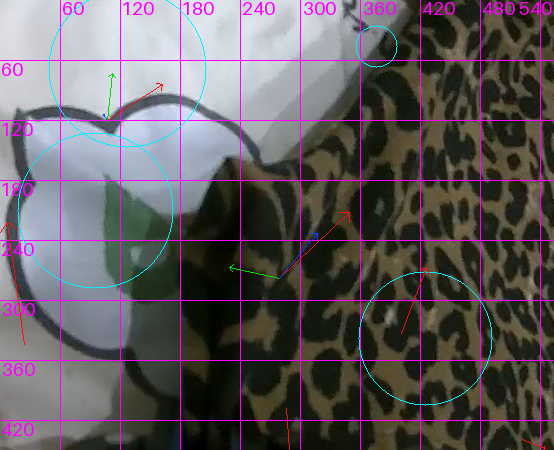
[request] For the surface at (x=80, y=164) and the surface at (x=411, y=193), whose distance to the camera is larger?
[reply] surface at (x=411, y=193)
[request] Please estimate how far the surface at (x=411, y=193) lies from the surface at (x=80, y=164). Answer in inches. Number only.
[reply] 4.9
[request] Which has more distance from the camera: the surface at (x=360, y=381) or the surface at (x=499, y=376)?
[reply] surface at (x=499, y=376)
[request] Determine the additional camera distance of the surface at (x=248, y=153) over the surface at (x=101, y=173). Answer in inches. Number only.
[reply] 1.3
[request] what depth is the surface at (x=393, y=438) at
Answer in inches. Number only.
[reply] 7.4
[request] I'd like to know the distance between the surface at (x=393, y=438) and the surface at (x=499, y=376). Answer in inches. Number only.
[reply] 3.1
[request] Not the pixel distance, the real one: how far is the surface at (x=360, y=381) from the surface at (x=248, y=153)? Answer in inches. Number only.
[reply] 3.2
